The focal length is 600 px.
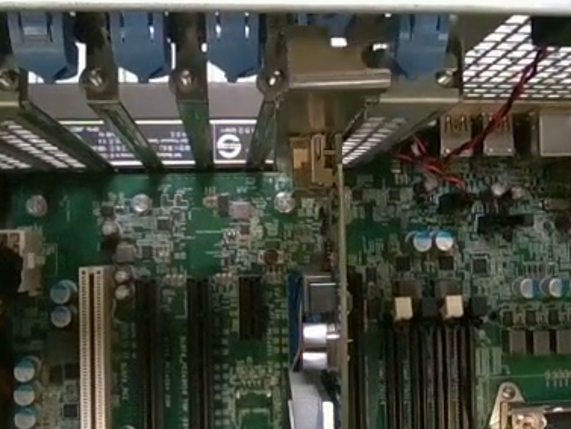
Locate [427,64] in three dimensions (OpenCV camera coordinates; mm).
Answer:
(31, -33, 133)

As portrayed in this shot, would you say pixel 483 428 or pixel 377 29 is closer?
pixel 377 29

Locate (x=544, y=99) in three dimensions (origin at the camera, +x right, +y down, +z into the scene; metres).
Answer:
(0.096, -0.043, 0.224)

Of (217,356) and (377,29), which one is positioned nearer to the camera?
(377,29)

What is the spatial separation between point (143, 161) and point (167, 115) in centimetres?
6.9

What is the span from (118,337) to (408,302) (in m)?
0.115

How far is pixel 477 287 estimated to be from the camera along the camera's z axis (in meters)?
0.254

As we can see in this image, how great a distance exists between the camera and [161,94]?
142 millimetres

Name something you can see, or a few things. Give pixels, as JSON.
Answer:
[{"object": "gpu", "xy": [333, 313]}]

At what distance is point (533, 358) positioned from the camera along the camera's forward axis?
0.834 feet

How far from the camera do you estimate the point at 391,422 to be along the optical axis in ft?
0.801

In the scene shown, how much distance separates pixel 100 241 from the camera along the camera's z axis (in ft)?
0.787

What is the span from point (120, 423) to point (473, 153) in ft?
0.587

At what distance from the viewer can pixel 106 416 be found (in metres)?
0.227

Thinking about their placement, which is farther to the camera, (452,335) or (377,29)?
(452,335)

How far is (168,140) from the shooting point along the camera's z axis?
0.187 meters

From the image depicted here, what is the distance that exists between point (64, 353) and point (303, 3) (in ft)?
0.605

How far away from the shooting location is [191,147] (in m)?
0.202
